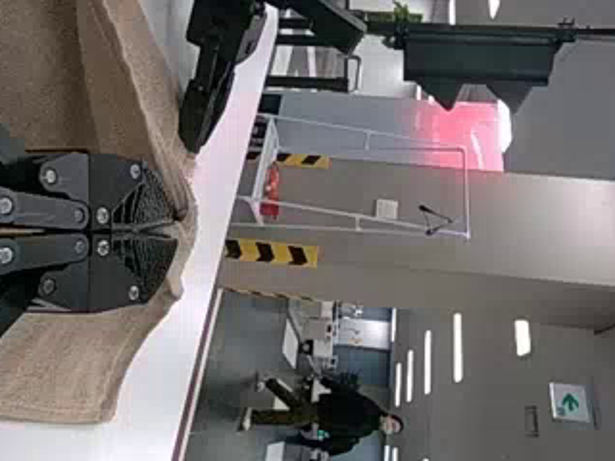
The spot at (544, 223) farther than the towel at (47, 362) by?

6.5 ft

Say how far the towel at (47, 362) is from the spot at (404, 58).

7.1 ft

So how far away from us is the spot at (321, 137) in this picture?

8.9 ft

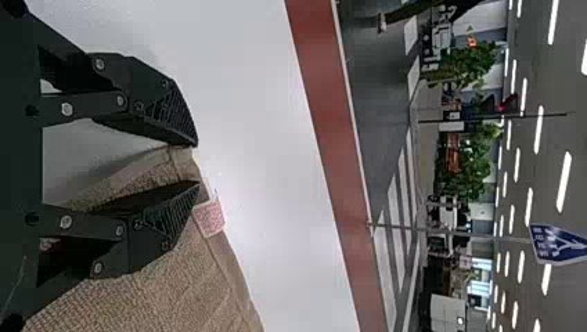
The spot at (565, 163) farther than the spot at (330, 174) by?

8.6 ft

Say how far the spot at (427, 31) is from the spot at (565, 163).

16.8 ft

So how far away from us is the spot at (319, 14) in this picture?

7.8 ft

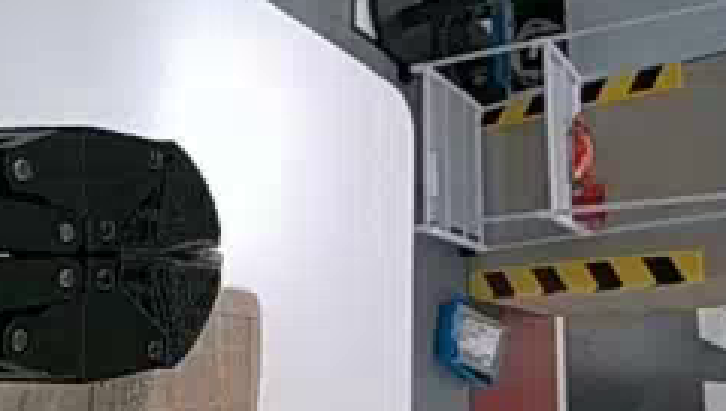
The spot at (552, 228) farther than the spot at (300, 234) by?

5.4 ft

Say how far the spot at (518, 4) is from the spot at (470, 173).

2.5 ft

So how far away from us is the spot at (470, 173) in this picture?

7.5 ft

